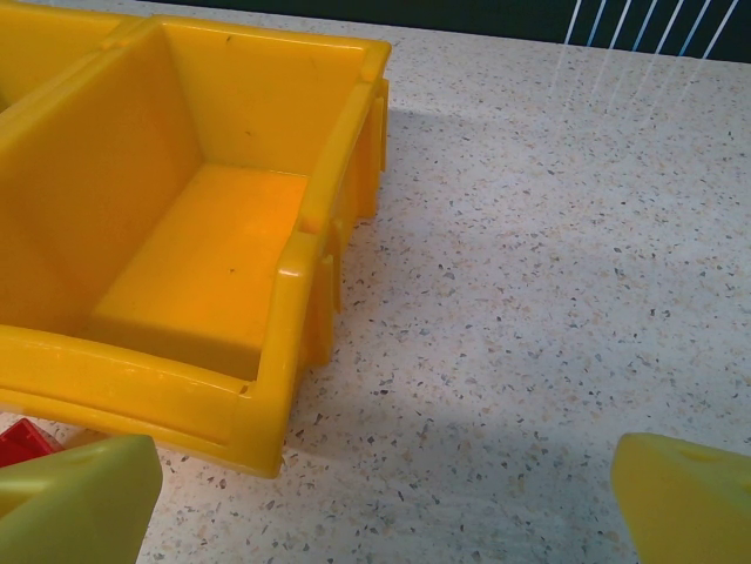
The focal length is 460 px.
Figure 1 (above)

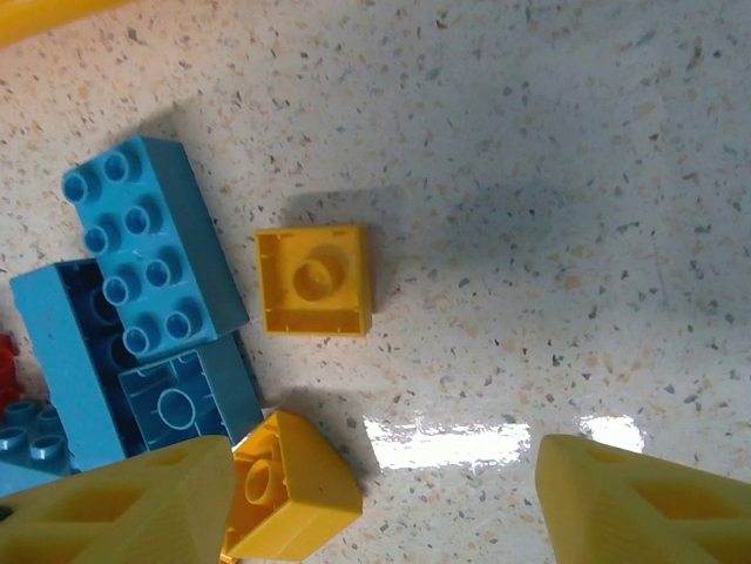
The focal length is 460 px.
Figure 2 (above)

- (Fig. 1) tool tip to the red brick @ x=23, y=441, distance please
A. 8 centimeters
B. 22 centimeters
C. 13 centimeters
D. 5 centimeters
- C.
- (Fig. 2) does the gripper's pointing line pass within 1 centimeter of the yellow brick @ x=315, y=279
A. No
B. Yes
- A.
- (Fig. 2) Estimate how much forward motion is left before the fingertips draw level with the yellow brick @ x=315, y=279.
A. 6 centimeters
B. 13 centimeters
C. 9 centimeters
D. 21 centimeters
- A.
